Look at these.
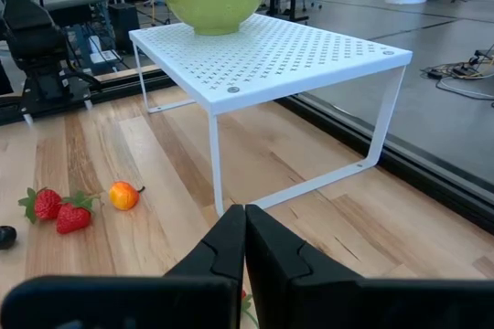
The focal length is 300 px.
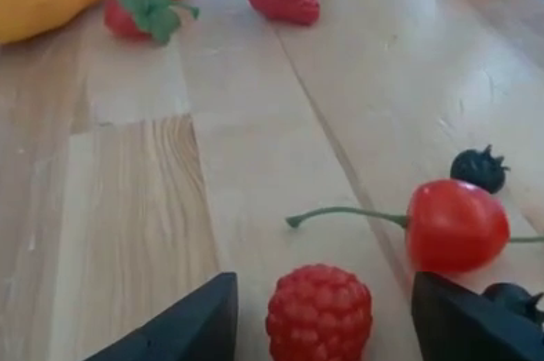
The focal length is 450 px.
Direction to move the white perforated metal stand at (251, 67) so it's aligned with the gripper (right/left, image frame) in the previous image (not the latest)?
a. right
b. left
b
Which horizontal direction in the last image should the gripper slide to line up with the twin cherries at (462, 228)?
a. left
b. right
b
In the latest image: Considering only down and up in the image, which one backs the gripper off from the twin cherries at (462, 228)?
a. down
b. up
a
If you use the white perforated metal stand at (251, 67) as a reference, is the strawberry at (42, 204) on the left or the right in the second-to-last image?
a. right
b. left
b
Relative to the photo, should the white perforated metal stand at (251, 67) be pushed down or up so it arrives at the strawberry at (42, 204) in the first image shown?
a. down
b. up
a
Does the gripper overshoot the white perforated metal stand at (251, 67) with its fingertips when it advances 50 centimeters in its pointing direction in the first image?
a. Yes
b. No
a
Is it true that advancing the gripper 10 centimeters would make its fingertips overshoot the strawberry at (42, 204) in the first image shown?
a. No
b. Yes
a
